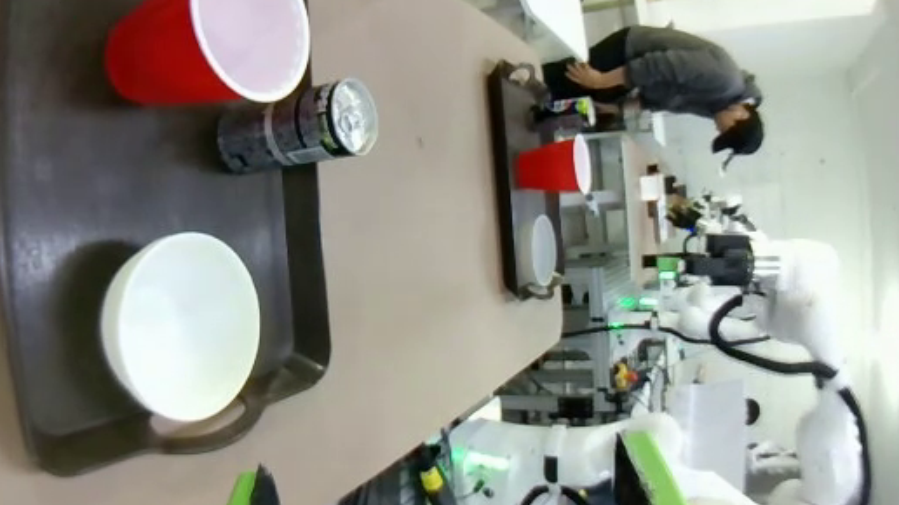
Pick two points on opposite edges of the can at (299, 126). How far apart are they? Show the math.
True size ≈ 12.3 cm
Edges: (219, 141), (375, 113)
Size in pixels = sqrt((375 - 219)^2 + (141 - 113)^2) = 158 px
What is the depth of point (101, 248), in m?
0.378
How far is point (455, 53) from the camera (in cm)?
94.1
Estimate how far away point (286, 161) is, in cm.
47.2
